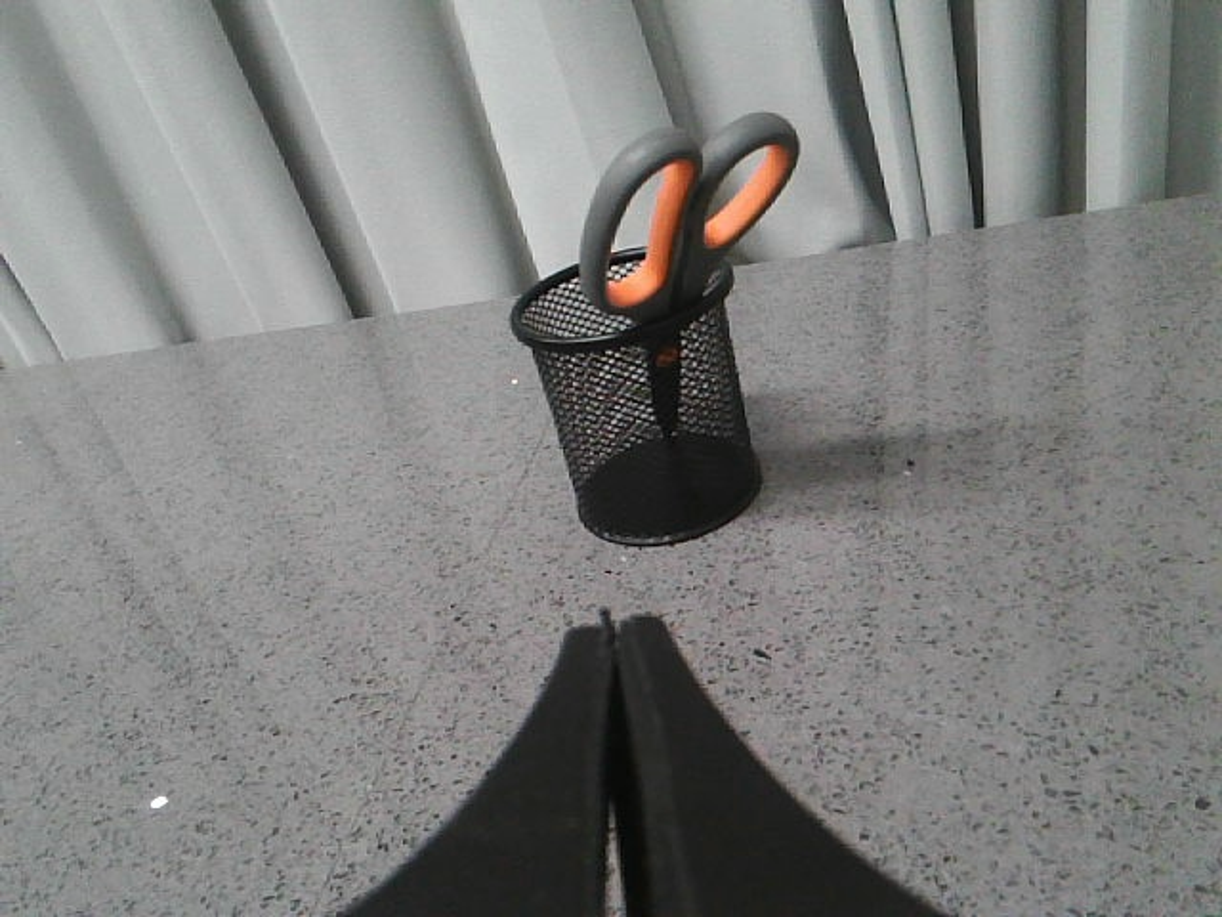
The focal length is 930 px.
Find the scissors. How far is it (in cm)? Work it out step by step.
Pixel: (690, 239)
Opposite edges: (597, 307), (741, 117)
Apparent size = sqrt((741 - 597)^2 + (307 - 117)^2) = 238 px
Real size: about 7.3 cm
Distance from the camera = focal length * real size / apparent size = 930 * 7.3 / 238 = 28.5 cm
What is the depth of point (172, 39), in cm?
61.9
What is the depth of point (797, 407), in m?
0.447
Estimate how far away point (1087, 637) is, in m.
0.288
